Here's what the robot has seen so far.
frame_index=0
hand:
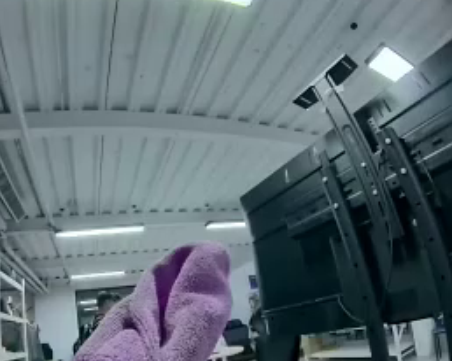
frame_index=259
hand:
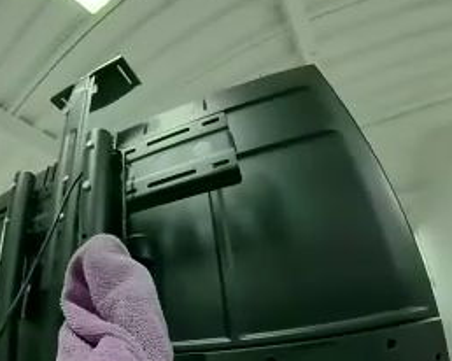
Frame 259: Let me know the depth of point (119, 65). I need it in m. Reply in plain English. Somewhere near 0.69 m.
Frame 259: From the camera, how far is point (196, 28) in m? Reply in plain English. Maybe 1.72 m.
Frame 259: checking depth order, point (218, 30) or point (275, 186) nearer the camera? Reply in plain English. Going with point (275, 186).
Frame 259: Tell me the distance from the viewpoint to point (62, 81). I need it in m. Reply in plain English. About 1.70 m from the camera.
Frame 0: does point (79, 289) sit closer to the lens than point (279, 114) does no
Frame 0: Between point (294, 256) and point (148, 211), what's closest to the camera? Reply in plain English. Point (294, 256) is the nearer one.
